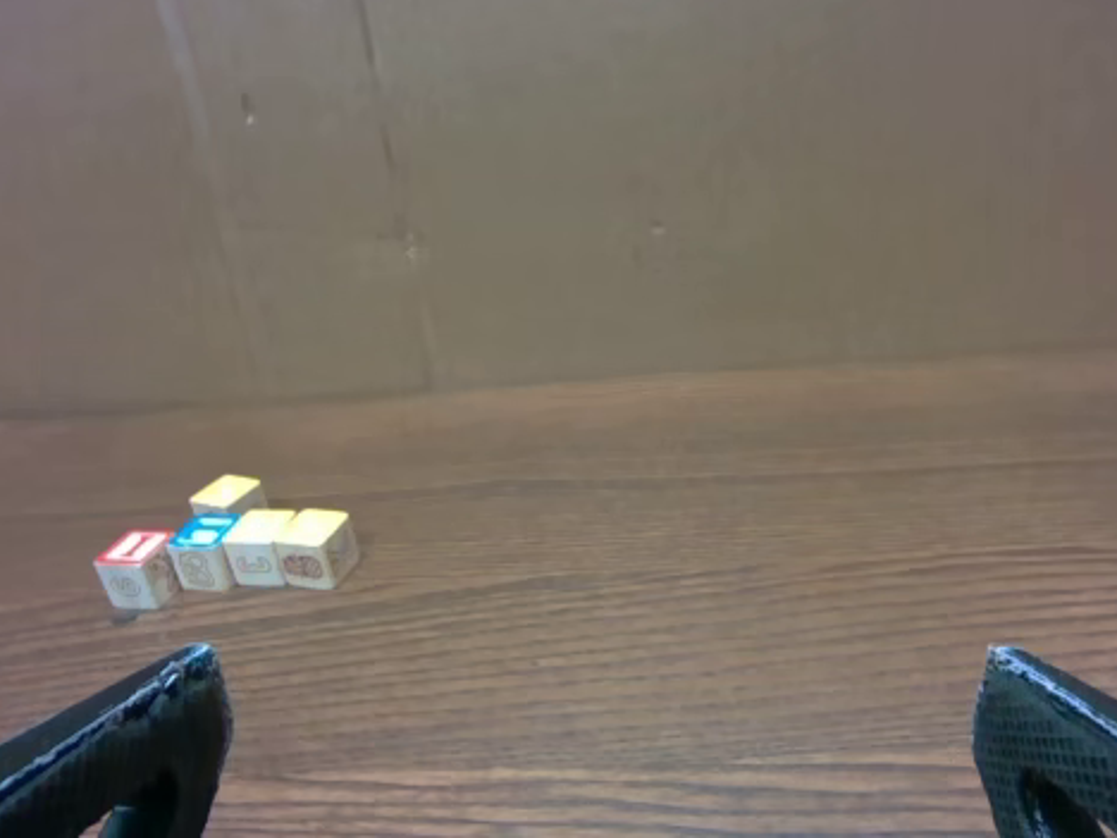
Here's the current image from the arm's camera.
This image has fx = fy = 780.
Question: For a two-finger grasp, how wide is the cube at <134, 567> (cm)? Roughly is fine. Just the number.
Answer: 4

Question: How far does the cube at <134, 567> lie from the point of view of this shot (cm)? Roughly is fine. Just the number.
Answer: 40

